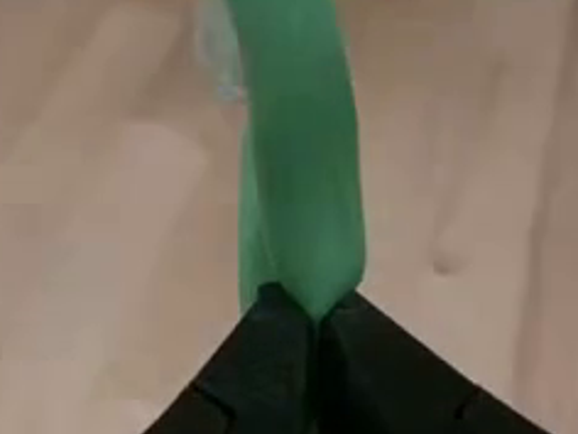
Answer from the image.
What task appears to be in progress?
Gripping or lifting a flexible green strip.
Need depth of the point at (285,101) from the camera. In inches, please.
4.2 in.
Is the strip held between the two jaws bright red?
No, the strip held between the jaws is green.
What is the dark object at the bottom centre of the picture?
A pair of black gripper jaws.
